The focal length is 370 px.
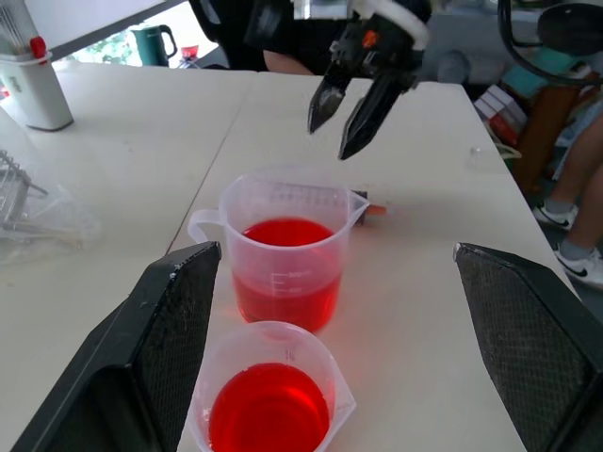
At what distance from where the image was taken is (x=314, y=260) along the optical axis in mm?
241

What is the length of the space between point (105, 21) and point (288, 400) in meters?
1.264

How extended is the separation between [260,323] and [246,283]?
0.059 meters

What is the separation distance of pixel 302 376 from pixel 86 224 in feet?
0.928

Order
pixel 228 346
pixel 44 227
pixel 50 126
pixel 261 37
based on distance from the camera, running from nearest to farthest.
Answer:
pixel 228 346
pixel 44 227
pixel 50 126
pixel 261 37

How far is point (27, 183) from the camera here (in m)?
0.364

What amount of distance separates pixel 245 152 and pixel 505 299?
0.449 meters

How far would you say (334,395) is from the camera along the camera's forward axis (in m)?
0.185

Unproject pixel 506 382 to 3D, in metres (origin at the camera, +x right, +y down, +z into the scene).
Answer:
(0.043, 0.032, 0.076)

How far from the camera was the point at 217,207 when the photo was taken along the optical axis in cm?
40.8

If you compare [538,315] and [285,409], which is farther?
[285,409]

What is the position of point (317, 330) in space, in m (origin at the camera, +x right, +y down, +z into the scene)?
(0.013, 0.083, 0.299)

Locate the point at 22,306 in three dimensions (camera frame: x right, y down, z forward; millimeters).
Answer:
(-232, 66, 306)

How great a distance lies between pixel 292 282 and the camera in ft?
0.821

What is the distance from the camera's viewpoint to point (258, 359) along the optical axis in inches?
8.73

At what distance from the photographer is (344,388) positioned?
0.606ft

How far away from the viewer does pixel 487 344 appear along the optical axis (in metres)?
0.083

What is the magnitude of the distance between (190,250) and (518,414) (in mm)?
77

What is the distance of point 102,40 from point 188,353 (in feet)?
4.280

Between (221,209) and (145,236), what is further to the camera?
(145,236)

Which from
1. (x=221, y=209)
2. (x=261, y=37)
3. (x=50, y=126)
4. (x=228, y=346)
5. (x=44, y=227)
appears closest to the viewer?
(x=228, y=346)

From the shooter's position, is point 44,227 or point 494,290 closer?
point 494,290

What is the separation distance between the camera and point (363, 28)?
0.272 meters
